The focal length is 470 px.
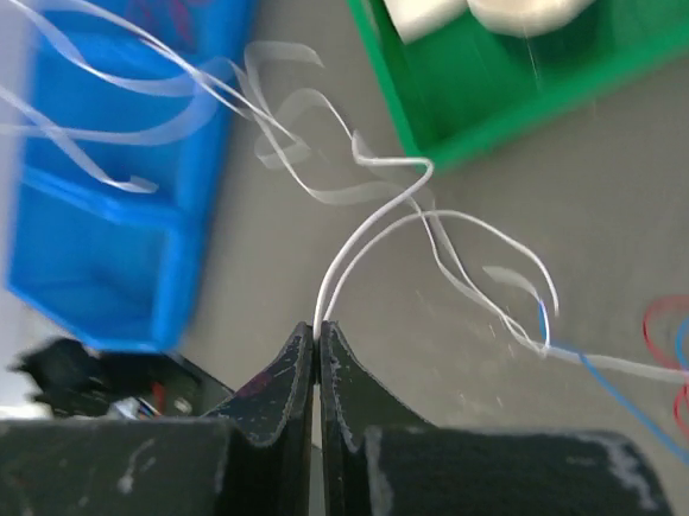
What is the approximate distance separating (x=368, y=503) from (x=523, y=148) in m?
0.371

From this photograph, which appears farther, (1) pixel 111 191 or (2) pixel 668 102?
(1) pixel 111 191

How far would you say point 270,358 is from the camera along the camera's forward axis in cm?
49.4

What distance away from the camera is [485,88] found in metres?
0.373

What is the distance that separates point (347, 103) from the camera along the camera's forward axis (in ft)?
1.431

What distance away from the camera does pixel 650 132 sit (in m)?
0.325

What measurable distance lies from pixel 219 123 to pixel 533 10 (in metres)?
0.332

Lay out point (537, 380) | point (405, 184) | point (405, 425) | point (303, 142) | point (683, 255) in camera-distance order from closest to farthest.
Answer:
point (405, 425) → point (683, 255) → point (537, 380) → point (405, 184) → point (303, 142)

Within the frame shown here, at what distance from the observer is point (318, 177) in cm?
45.5

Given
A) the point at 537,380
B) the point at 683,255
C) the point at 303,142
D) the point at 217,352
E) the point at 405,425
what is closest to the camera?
the point at 405,425

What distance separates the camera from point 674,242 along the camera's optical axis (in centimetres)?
32.1

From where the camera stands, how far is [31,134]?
1.773 ft

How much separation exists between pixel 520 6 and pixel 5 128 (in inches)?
27.41

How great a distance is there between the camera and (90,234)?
2.072ft

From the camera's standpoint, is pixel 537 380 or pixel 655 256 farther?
pixel 537 380

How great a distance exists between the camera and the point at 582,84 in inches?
11.84

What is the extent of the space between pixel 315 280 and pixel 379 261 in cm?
7.2

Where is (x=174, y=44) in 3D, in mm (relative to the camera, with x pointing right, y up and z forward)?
(-199, 250, 539)

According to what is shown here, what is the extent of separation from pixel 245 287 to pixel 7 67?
476 mm

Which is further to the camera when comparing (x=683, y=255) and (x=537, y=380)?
(x=537, y=380)

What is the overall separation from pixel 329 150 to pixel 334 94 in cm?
5.2

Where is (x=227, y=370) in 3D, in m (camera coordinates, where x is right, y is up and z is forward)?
(-0.134, -0.129, 0.524)

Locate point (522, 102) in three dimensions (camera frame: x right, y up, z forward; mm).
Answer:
(135, 119, 359)
